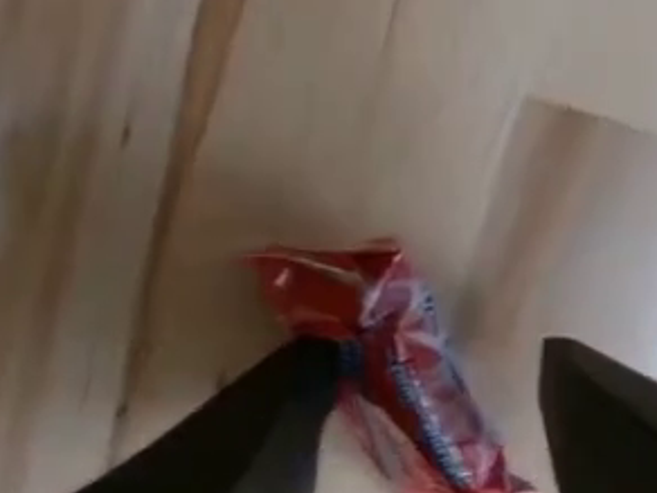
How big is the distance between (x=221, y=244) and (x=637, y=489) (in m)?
0.06

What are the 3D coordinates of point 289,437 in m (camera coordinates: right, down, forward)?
(-0.004, 0.021, 0.083)

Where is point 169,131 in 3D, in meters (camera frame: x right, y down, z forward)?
(-0.020, -0.015, 0.095)

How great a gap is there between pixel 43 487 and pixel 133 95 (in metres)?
0.06

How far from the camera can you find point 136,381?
0.11m

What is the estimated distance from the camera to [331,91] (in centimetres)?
9.8

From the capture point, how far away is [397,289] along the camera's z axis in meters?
0.10

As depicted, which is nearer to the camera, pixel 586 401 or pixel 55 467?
pixel 586 401

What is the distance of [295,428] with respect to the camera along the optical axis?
0.09 m

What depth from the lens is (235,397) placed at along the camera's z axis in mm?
84

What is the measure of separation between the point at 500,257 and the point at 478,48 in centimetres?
3.1

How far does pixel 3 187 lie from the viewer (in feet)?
0.31

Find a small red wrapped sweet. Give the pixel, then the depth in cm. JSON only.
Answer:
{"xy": [397, 408], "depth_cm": 10.2}

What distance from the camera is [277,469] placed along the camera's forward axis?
7.8cm

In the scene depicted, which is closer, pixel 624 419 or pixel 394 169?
pixel 624 419

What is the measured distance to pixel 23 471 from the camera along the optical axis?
0.11 m

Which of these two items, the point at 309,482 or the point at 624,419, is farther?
the point at 309,482

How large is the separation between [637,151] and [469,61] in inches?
1.23
